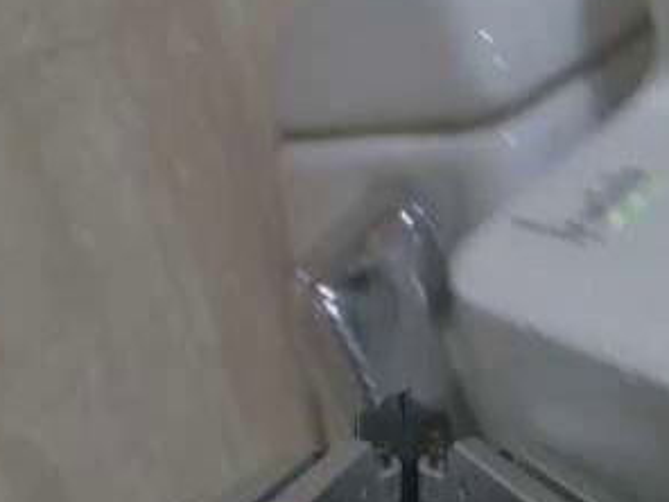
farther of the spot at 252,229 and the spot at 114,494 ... The spot at 252,229.
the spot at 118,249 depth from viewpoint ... 0.348 metres.
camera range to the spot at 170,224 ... 0.367 metres.
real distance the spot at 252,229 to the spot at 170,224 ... 0.043 metres.
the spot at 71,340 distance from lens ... 0.334 metres.
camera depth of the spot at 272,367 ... 0.381 metres.
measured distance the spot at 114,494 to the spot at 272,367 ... 0.087 metres.
